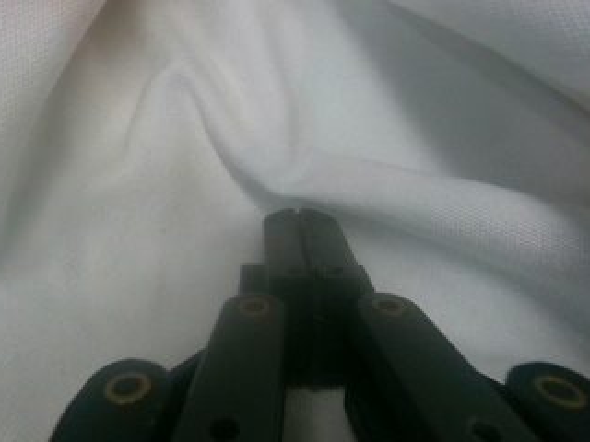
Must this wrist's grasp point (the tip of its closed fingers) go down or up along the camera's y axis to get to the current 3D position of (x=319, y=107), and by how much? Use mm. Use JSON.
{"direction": "up", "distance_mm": 41}

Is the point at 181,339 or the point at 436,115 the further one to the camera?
the point at 436,115

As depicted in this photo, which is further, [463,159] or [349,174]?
[463,159]

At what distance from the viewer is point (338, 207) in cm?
9.0

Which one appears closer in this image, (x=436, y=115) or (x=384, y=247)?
(x=384, y=247)

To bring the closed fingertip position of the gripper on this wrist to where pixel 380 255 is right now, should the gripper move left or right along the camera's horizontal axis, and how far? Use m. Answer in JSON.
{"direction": "right", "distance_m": 0.020}

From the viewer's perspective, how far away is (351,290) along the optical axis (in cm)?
7.5

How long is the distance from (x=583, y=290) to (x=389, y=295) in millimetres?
43

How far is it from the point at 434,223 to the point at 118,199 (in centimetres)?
8.8

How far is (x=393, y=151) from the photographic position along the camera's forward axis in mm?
121

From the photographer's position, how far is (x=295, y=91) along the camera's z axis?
0.402ft

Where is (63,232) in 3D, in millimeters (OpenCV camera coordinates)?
(-70, 4, 115)

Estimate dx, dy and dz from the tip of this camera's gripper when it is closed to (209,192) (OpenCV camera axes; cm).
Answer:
(-2.4, -1.5, 0.4)

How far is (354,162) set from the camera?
0.299 feet

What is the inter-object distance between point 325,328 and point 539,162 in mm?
82

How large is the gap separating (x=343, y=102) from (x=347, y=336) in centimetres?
7.7

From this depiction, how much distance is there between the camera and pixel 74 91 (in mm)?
121

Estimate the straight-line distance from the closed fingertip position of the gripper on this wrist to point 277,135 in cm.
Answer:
3.3

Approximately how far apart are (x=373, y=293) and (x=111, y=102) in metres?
0.104

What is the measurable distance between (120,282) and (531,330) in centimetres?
10.3

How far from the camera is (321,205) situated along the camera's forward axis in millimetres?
92

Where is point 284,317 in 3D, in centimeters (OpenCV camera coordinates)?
(-0.2, 1.6, 6.7)

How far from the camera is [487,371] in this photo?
0.084 metres

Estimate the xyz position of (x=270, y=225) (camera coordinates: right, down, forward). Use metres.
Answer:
(-0.006, 0.001, 0.090)

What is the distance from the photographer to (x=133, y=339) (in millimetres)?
103
